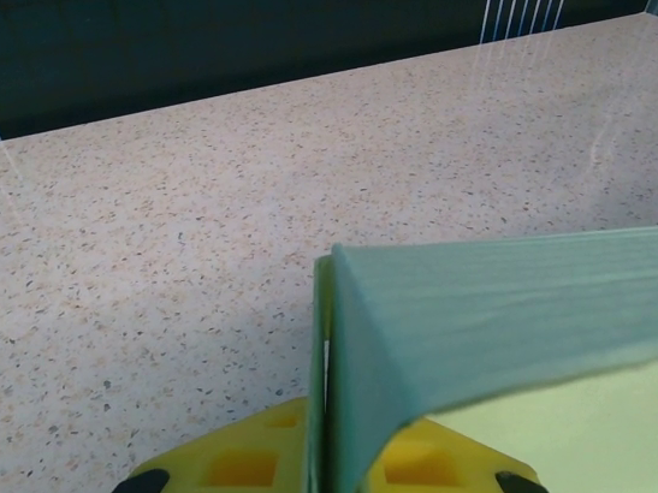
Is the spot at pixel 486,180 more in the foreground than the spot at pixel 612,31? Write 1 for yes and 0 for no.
1
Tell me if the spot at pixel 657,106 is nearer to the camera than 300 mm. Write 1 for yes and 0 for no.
0
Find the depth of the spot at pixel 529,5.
544 mm
